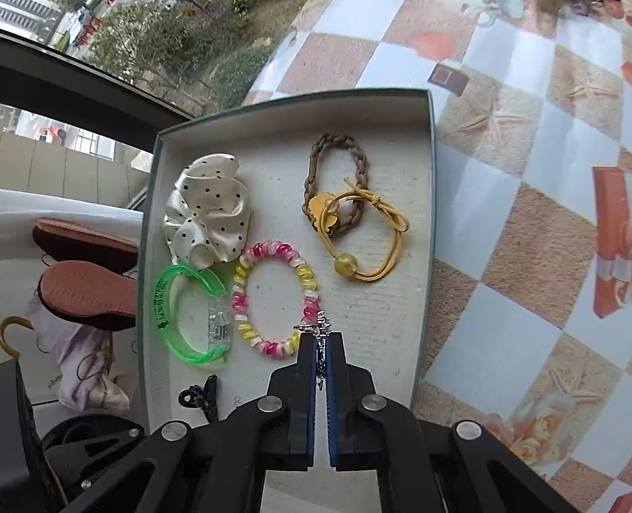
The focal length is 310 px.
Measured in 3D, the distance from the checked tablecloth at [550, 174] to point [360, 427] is 17.6 cm.
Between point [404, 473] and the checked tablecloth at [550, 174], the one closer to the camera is point [404, 473].
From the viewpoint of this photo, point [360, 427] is 7.2 cm away.
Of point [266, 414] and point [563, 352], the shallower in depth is point [266, 414].
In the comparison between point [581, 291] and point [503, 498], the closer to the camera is point [503, 498].
